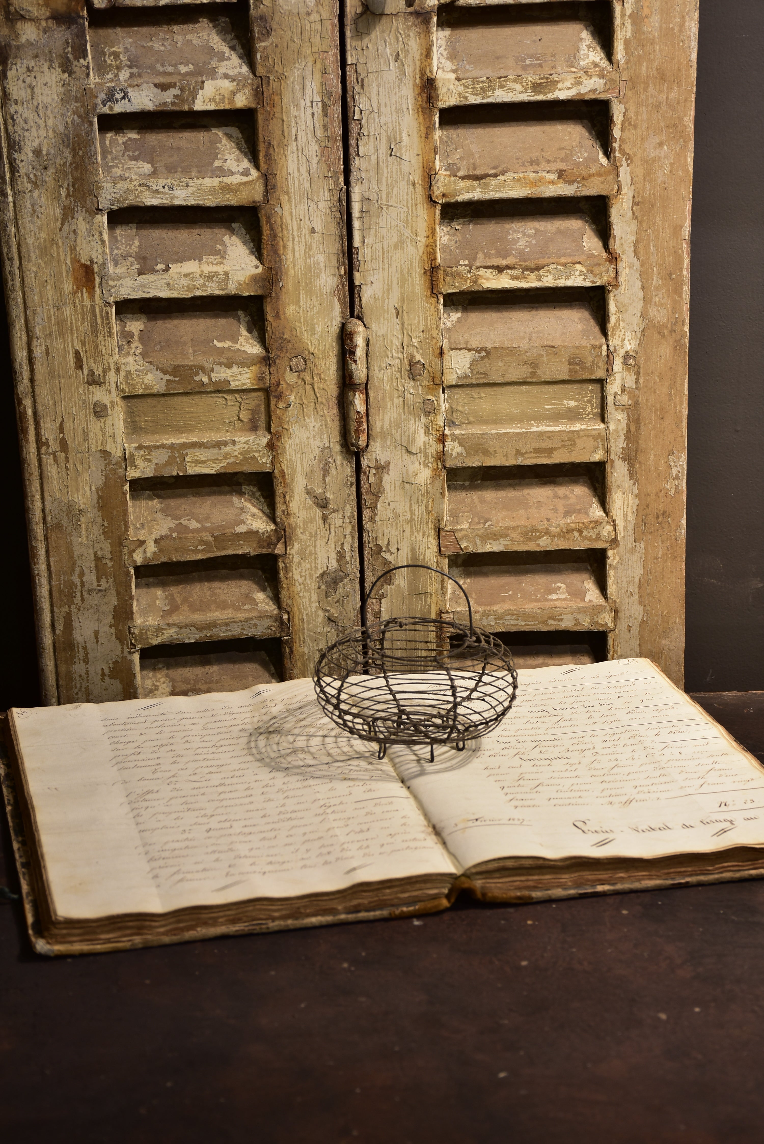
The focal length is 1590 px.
At full length, the rusty metal hinge measures close to 92 mm.
The real width of the wire basket is roughly 134 mm.
The wire basket handle measures 65 mm across.
The camera is separated from the rusty metal hinge by 1095 mm.
